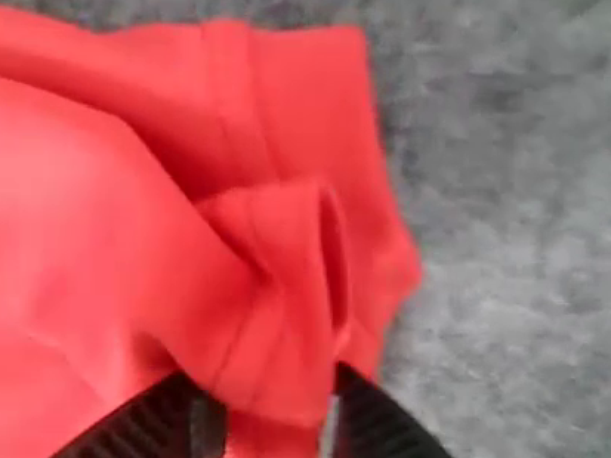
(1) camera distance: the red shirt at (5,241) less than the point at (601,449)? True or false?
Solution: true
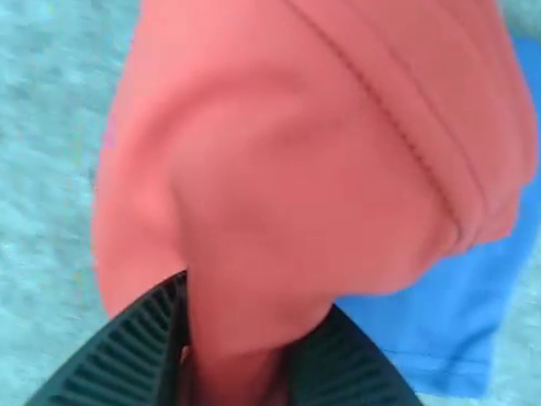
(2) camera distance: the folded blue shirt at (454,313) less than the point at (353,350)? True or false?
Solution: false
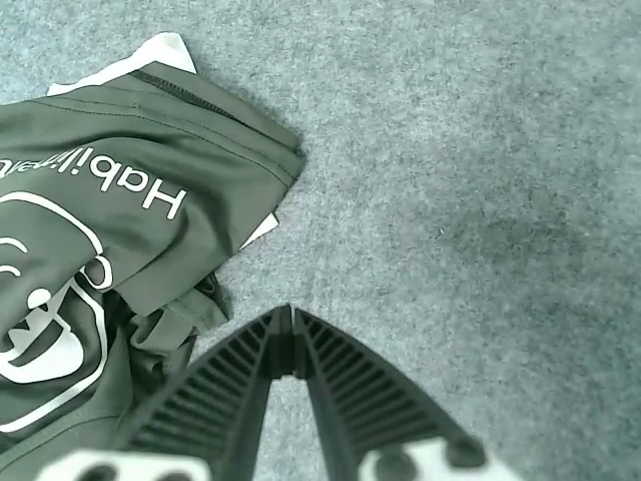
(3) camera distance: the crumpled dark green shirt at (100,230) less than the white cloth at (164,51)? True or false?
Solution: true
